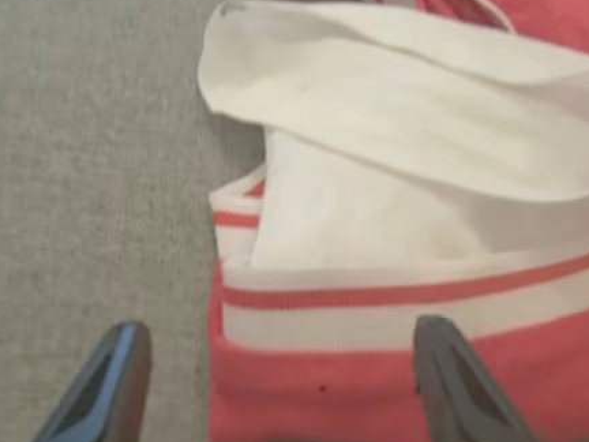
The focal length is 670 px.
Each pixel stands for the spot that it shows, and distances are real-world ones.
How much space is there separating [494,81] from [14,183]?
4.56 inches

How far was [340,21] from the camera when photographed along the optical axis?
0.18 meters

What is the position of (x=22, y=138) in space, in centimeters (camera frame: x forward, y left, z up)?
(16.3, 6.6, 2.0)

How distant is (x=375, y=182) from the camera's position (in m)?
0.15

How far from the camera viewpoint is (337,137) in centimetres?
15.5

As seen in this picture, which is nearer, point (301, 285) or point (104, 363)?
point (104, 363)

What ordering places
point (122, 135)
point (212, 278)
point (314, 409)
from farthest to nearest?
point (122, 135)
point (212, 278)
point (314, 409)

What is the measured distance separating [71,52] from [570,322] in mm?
143

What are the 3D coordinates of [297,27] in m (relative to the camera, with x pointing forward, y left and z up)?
(0.179, -0.001, 0.050)

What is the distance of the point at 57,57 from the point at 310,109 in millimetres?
72

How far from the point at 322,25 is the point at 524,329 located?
0.09m

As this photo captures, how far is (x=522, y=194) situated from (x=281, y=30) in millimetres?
77

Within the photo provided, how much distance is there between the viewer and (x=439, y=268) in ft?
0.44

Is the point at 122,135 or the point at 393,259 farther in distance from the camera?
the point at 122,135

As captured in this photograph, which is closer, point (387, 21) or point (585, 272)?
point (585, 272)

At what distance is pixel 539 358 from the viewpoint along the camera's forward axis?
0.437 ft

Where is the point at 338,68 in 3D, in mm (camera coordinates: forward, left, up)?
(172, -11, 38)

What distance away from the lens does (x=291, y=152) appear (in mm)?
154

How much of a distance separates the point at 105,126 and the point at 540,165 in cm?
10.5

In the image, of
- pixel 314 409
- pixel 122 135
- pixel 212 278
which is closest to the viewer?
pixel 314 409

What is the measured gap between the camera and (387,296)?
130 millimetres

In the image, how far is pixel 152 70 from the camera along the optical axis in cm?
18.6

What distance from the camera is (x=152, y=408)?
5.23 inches
